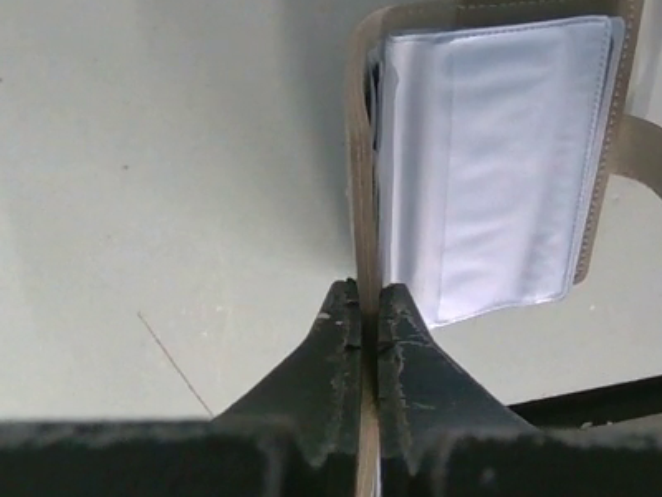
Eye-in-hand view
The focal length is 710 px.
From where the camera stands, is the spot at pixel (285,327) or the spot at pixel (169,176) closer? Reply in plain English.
Of the two, the spot at pixel (285,327) and the spot at pixel (169,176), the one nearest the camera is the spot at pixel (169,176).
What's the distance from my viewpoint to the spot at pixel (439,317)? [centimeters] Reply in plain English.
The camera depth at the spot at pixel (439,317) is 21.7 centimetres.
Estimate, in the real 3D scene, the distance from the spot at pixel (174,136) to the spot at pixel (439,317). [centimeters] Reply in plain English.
Measured point to point, the spot at pixel (174,136) and the spot at pixel (439,317) are 9.4 centimetres apart.
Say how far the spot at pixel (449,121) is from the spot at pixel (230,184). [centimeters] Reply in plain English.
Measured in 3D, the distance from the spot at pixel (449,121) to the spot at pixel (230,184) is 6.4 centimetres.
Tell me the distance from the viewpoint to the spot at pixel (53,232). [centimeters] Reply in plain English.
Along the camera's viewing axis, the spot at pixel (53,232) is 19.9 centimetres out.
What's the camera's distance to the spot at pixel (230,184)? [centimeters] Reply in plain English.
The camera is separated from the spot at pixel (230,184) by 20.2 centimetres.
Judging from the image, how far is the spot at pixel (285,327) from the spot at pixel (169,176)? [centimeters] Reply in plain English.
Straight-line distance, the spot at pixel (285,327) to the spot at pixel (169,176): 6.7 centimetres.
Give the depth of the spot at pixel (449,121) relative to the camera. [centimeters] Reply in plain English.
The camera depth at the spot at pixel (449,121) is 17.8 centimetres.
